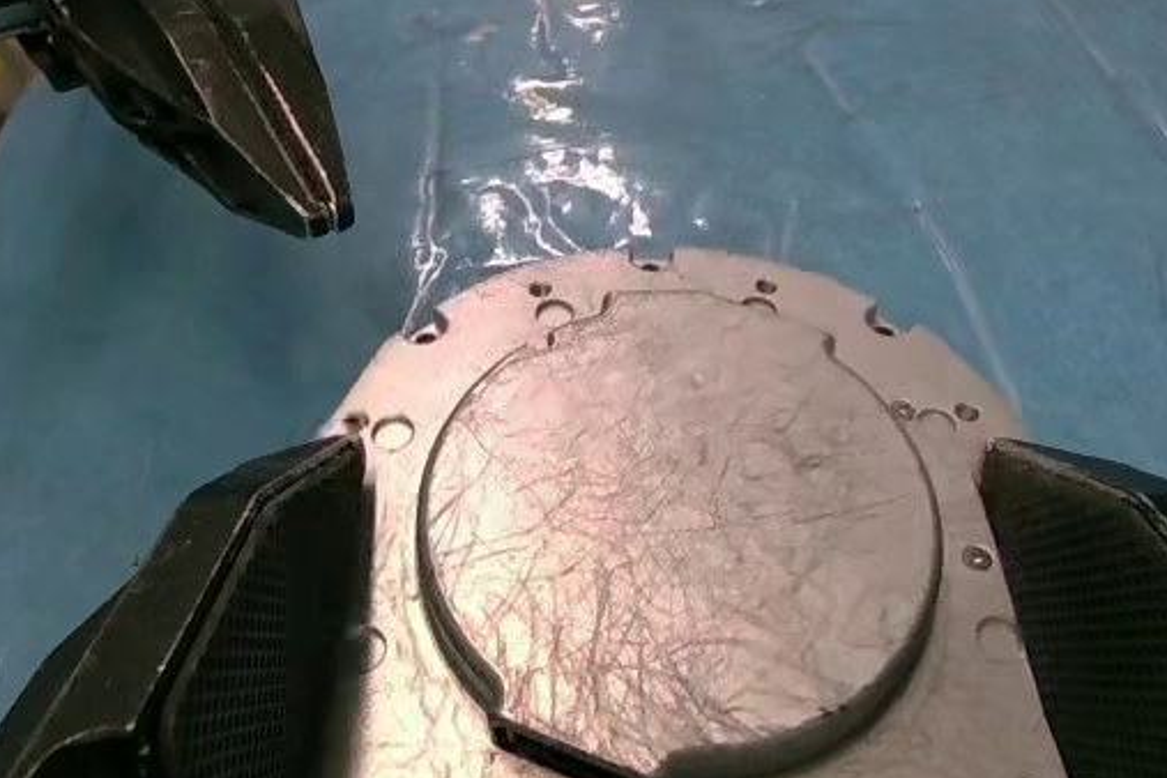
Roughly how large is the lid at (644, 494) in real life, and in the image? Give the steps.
Physical span: about 5.1 cm
Edge pixels: (551, 344), (809, 760)
Span in pixels = sqrt((809 - 551)^2 + (760 - 344)^2) = 490 px
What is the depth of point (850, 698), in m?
0.077
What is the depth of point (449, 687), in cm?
8.3
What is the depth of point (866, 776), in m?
0.077
